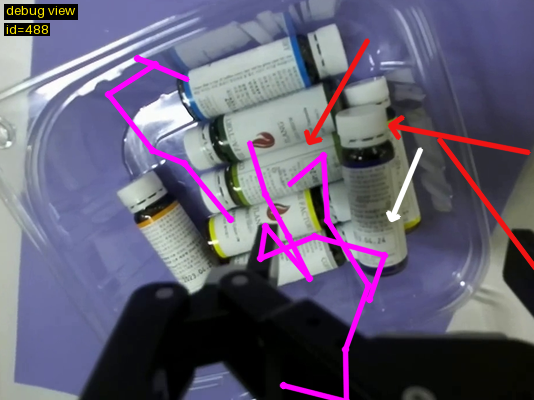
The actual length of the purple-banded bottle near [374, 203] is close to 3.2 inches.
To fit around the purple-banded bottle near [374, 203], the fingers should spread 0.9 inches.
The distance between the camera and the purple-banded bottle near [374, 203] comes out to 7.4 inches.
